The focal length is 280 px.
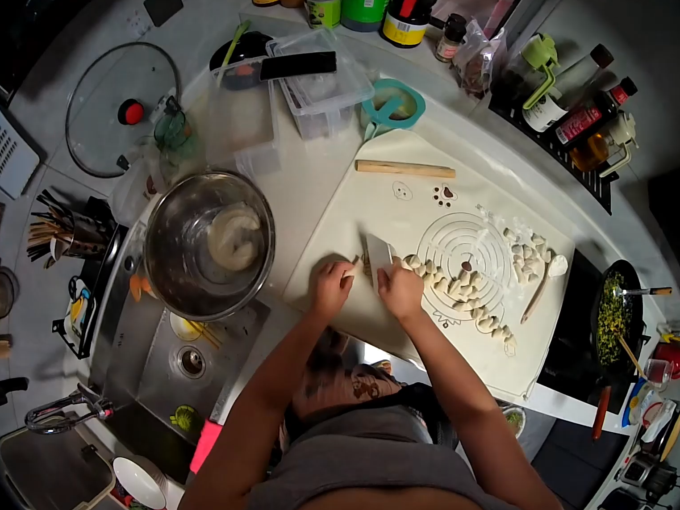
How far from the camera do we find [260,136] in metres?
0.653

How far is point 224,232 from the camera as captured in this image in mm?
538

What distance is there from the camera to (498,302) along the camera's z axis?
0.594 meters

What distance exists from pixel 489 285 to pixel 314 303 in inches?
16.46

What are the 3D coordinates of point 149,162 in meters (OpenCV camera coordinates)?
(-0.424, -0.204, 0.477)

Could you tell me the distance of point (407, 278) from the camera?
456 mm

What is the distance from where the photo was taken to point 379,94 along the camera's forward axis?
0.580 m

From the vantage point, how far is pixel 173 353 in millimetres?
737

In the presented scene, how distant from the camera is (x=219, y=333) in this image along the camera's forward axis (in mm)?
753

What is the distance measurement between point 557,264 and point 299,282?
2.212 feet

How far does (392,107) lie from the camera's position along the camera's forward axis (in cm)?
56.9

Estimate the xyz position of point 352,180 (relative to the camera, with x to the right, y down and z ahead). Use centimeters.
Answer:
(2.7, -17.0, 61.5)

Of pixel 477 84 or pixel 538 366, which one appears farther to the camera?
pixel 538 366

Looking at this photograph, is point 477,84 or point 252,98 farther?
point 252,98

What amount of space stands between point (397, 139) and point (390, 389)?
0.555 m

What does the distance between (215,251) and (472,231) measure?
0.590 m

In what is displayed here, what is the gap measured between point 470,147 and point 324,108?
0.421m

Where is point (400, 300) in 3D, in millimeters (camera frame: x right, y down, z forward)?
(102, 78, 456)

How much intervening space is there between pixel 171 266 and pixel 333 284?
0.369 m

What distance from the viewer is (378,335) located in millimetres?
574
